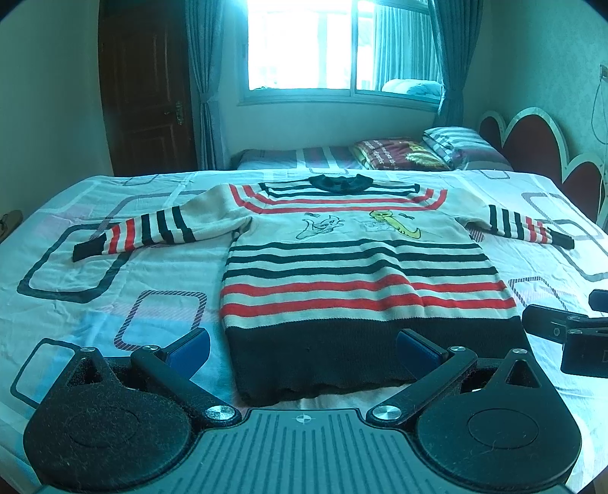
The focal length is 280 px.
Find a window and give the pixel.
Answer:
(334, 49)

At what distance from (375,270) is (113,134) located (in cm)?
245.0

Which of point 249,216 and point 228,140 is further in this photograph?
point 228,140

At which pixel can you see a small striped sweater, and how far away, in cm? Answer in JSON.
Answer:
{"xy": [353, 262], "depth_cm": 45.2}

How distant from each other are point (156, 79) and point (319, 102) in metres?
1.296

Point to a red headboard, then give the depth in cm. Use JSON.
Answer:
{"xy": [532, 144], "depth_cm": 139.1}

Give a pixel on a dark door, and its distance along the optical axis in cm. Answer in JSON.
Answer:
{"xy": [151, 95], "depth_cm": 170.0}

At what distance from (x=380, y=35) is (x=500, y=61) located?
151.9 centimetres

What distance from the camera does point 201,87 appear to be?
1663 millimetres

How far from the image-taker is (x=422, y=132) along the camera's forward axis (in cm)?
208.6

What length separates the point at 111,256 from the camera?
0.469m

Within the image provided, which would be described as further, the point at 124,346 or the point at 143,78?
the point at 143,78

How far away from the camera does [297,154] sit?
1953mm

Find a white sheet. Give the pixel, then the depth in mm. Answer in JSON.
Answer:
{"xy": [113, 274], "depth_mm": 428}

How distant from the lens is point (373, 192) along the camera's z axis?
0.691 meters

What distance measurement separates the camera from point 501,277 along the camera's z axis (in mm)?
424

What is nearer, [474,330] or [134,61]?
[474,330]

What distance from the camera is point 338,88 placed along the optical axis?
188.5 centimetres

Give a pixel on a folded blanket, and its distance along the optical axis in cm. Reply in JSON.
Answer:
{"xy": [399, 153], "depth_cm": 162.7}

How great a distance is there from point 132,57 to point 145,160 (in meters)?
0.910

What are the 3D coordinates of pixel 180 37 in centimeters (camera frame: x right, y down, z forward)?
(-91.6, -169.7, 146.0)

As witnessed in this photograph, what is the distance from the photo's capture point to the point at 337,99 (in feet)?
6.308

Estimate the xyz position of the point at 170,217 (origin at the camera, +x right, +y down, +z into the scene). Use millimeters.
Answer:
(-289, -105, 565)
